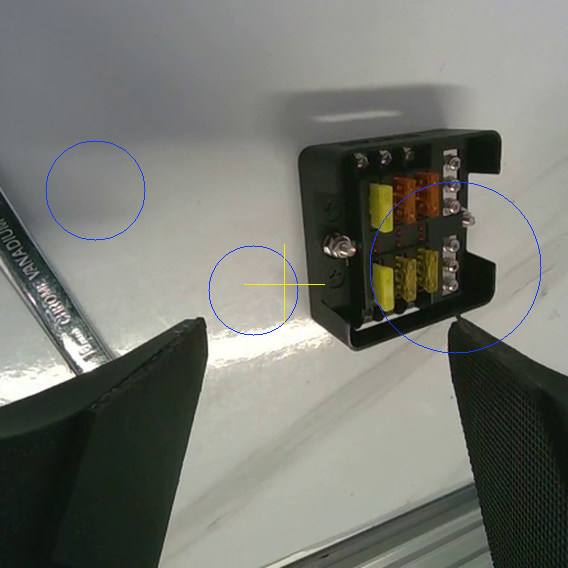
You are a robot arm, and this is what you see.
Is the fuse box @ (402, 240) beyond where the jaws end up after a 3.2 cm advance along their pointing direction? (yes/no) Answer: yes
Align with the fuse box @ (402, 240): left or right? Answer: right
